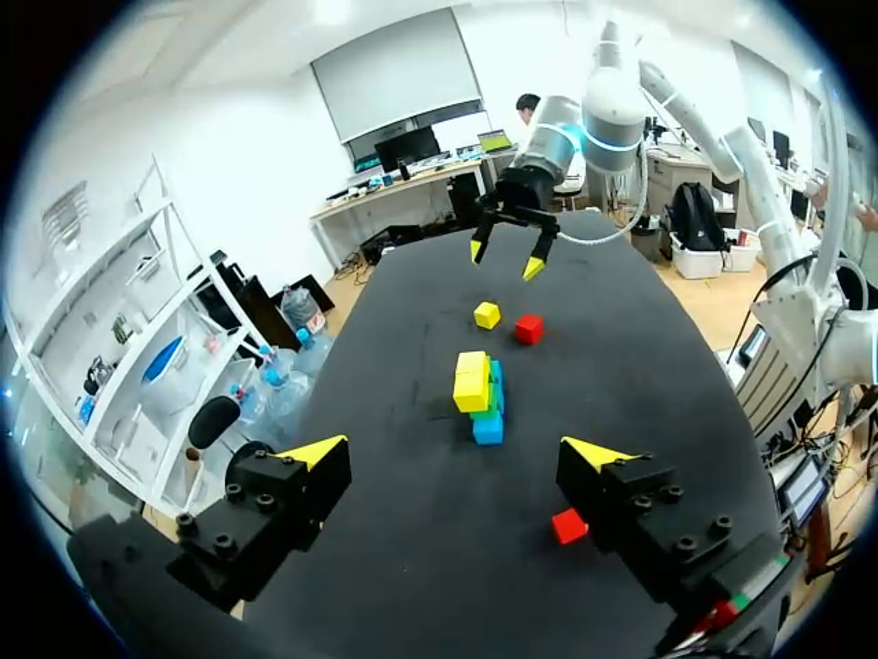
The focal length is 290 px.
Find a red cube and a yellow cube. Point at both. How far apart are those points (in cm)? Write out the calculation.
Red cube: pixel (528, 328), depth ≈ 41.6 cm
Yellow cube: pixel (471, 385), depth ≈ 29.4 cm
Offset in the image plane ≈ 11.1 cm
Depth offset = 41.6 − 29.4 = 12.2 cm
Distance = √(offset in the image plane² + depth offset²) = √(11.1² + 12.2²) = 16.5 cm
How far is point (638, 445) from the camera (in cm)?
26.3
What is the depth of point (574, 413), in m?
0.33
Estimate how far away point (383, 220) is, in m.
3.31
